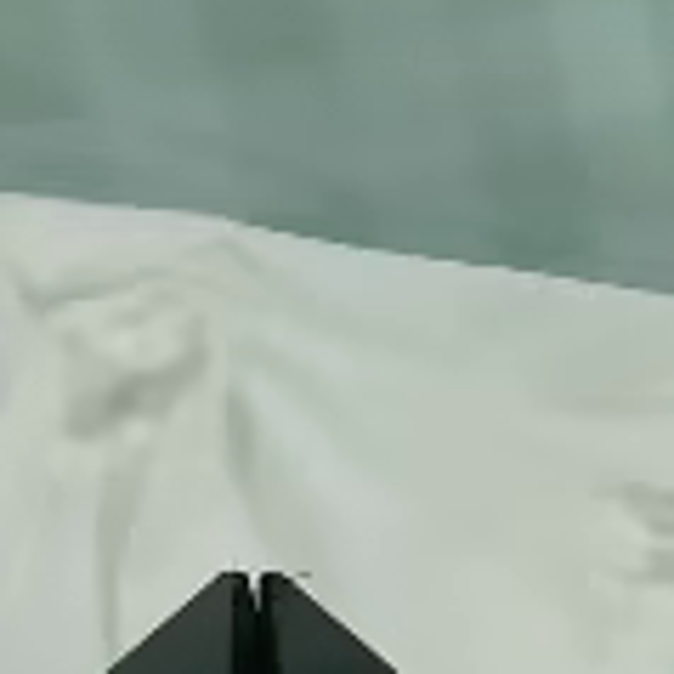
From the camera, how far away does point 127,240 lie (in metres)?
0.383

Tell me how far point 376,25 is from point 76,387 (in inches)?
5.57

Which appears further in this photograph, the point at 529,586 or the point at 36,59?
the point at 529,586

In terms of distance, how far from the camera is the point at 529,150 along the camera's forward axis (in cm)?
44.2

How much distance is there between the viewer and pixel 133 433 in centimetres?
38.7

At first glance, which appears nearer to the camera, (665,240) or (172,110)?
(172,110)

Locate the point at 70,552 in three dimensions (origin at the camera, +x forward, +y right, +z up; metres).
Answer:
(0.380, -0.075, -0.061)

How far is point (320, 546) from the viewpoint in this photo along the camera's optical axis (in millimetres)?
413

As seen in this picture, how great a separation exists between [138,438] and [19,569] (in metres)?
0.050

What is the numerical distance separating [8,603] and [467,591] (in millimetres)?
149

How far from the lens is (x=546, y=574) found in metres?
0.452

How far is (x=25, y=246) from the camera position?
1.210ft

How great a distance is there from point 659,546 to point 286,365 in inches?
6.13

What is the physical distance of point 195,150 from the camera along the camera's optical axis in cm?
39.0

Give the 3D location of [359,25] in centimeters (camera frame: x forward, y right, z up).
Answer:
(41.2, 0.7, 9.3)

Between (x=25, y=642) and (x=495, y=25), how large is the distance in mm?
236

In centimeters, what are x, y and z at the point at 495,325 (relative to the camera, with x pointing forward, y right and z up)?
(44.0, 5.1, 0.4)

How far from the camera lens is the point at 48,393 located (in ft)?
1.229

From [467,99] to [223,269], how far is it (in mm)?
97

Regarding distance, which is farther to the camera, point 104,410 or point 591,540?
point 591,540

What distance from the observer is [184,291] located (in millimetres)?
391
